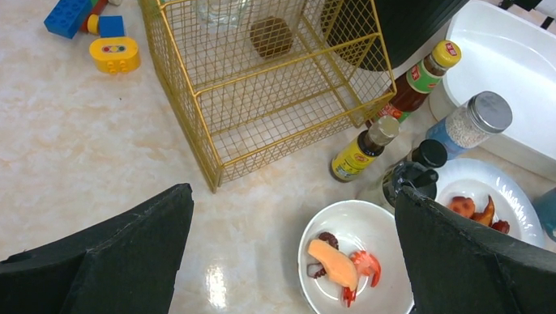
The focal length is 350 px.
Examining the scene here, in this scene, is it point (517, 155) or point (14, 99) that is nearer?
point (14, 99)

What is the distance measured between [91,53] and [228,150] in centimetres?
23.0

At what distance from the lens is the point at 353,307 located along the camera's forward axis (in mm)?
447

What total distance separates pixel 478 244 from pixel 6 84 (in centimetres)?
58.2

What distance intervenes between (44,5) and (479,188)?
728mm

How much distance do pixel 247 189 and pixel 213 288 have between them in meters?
0.134

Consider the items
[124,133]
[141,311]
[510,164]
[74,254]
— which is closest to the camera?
[74,254]

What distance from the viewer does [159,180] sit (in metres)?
0.471

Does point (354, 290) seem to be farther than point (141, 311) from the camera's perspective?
Yes

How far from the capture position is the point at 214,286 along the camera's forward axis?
1.438ft

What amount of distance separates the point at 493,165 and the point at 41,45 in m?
0.706

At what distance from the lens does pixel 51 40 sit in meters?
0.513

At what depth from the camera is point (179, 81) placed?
1.388 ft

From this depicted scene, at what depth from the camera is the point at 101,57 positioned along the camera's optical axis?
19.10 inches

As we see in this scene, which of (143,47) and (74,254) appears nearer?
(74,254)

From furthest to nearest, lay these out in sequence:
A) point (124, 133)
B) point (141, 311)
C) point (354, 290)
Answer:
point (124, 133), point (354, 290), point (141, 311)

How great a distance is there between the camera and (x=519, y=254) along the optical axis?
76 millimetres

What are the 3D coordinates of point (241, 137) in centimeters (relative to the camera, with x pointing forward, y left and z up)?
(51.7, 5.3, 2.8)

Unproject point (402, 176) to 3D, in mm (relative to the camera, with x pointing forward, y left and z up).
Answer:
(421, -151, -23)

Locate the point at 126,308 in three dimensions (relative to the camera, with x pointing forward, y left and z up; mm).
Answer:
(95, 40, -41)

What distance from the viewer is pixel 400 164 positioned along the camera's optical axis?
0.429 m

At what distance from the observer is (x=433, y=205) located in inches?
4.48

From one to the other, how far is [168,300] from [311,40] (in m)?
0.549
